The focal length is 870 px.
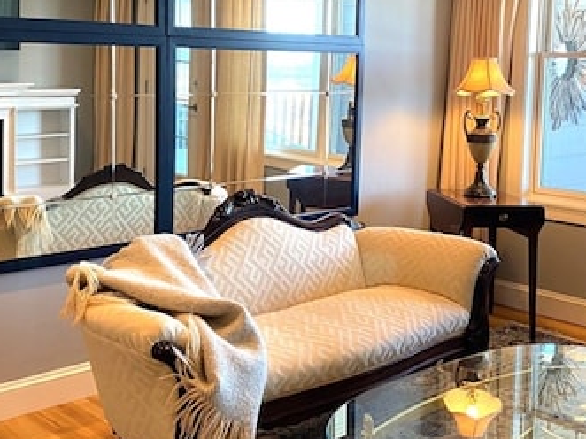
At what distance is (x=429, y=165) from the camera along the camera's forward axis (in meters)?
4.94

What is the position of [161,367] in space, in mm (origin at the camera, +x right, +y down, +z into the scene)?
(-363, 408, 2471)

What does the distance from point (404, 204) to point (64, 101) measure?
2.15 m

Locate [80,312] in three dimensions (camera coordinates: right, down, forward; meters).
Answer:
(-0.64, 0.28, 2.67)

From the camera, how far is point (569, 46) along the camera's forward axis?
183 inches

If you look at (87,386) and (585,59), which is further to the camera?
(585,59)

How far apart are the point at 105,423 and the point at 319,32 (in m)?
2.08

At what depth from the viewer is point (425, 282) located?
11.8ft

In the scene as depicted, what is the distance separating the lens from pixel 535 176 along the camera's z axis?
15.9 ft

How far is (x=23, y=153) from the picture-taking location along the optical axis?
3313mm

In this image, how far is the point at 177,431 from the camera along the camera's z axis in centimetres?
249

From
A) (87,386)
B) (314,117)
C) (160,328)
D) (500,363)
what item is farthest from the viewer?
(314,117)

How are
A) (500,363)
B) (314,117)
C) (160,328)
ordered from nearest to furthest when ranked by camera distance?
(160,328), (500,363), (314,117)

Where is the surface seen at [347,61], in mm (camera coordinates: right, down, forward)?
(282, -814, 4397)

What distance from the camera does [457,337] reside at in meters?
3.45

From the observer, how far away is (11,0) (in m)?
3.18

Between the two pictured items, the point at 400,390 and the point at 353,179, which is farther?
the point at 353,179

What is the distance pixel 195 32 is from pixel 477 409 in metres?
2.00

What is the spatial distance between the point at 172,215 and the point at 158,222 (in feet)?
0.25

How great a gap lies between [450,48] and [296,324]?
7.74 feet

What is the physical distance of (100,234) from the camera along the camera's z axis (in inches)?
142

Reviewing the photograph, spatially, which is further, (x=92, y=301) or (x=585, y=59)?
(x=585, y=59)

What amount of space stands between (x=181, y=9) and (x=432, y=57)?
1721mm
